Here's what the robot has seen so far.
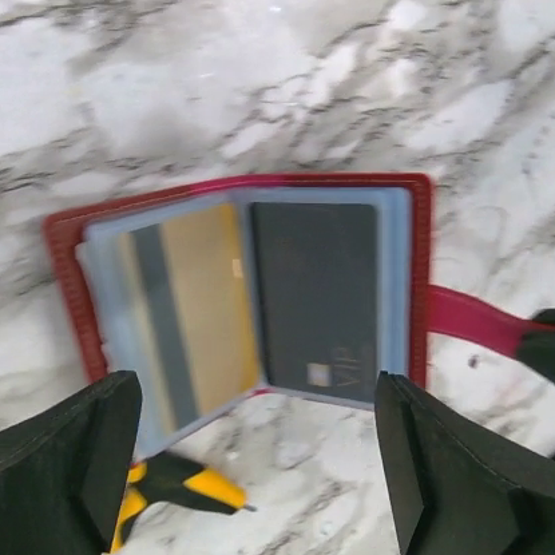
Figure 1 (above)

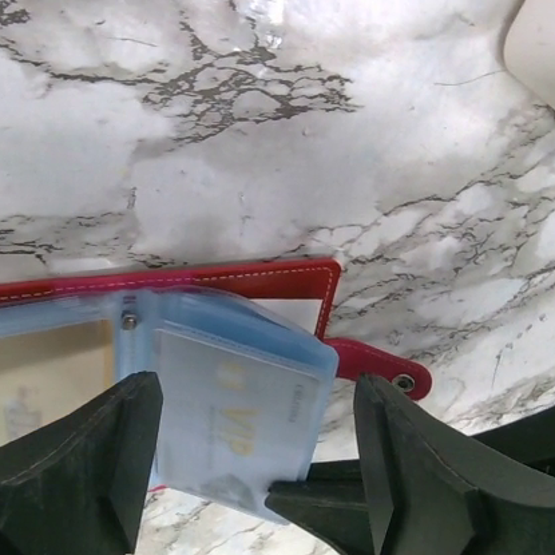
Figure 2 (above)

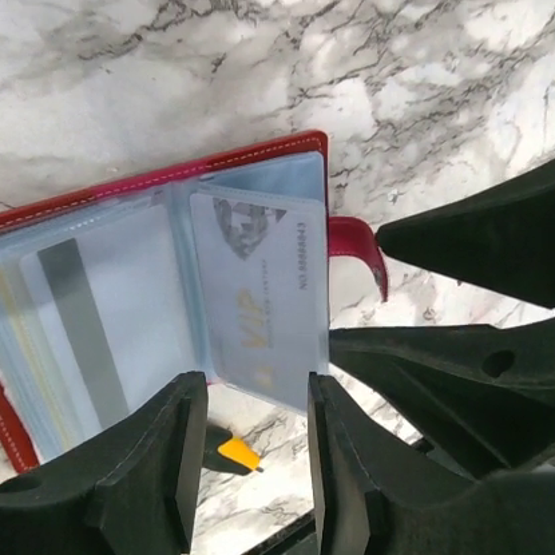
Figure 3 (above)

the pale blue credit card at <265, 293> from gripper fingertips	49 millimeters
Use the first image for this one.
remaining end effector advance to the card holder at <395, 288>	52 millimeters
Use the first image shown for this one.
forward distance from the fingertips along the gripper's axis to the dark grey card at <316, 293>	63 millimeters
